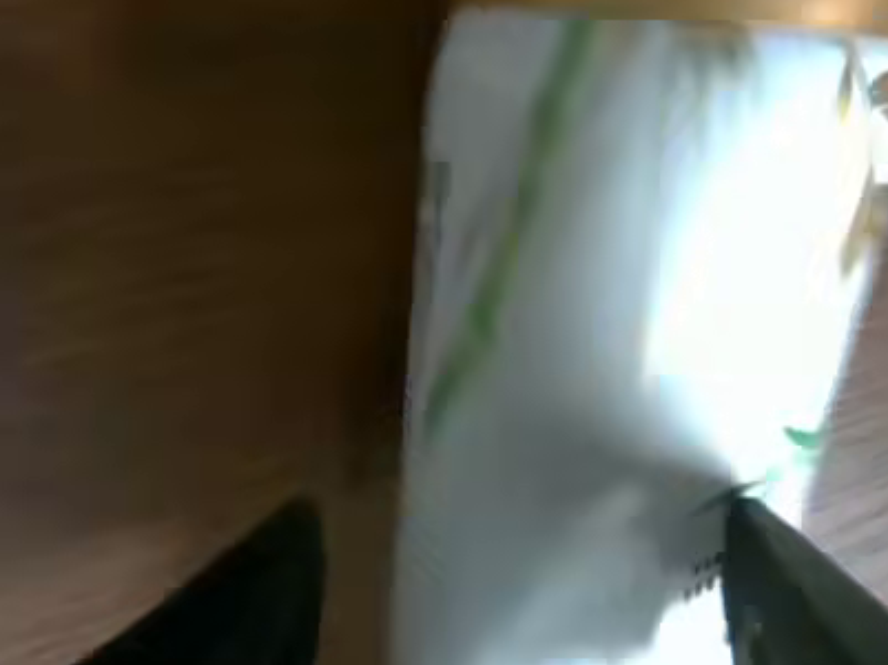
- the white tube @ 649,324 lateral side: right
